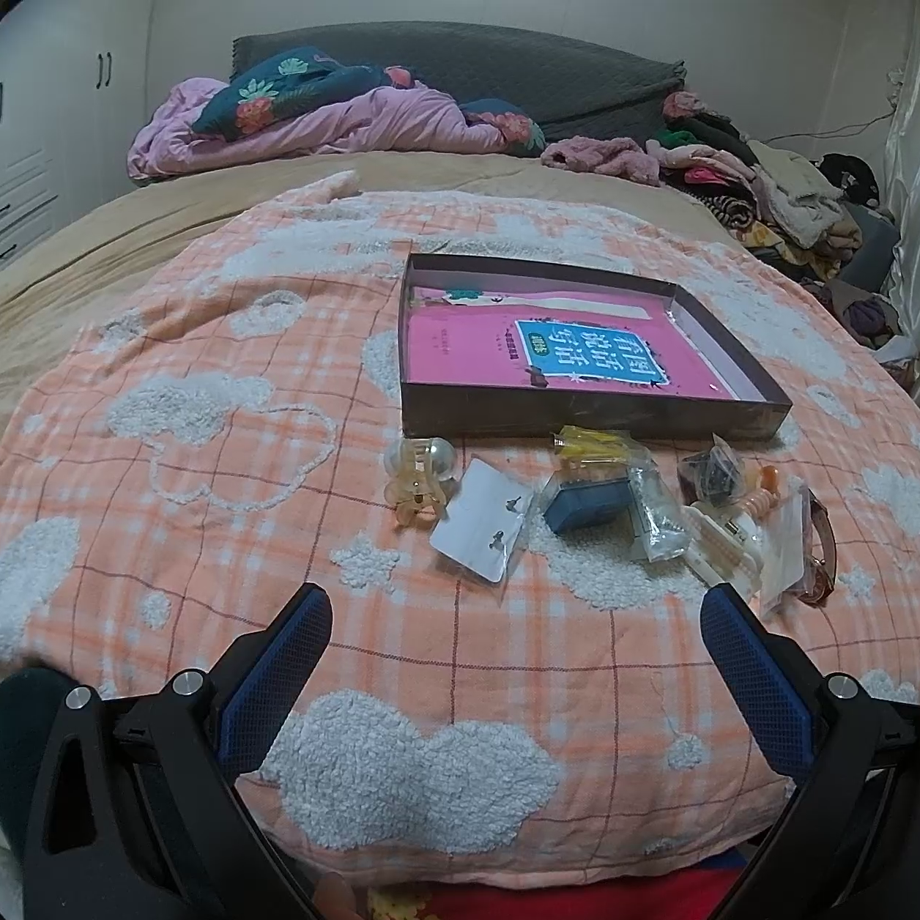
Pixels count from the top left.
Does the white earring card come in wider than 3 cm? Answer yes or no.
Yes.
To reach the pink book, which vertical direction in the picture must the small blue box at (587, 502) travel?
Up.
Judging by the image, which way, down or up, should the pink book go to reach the white earring card?
Down.
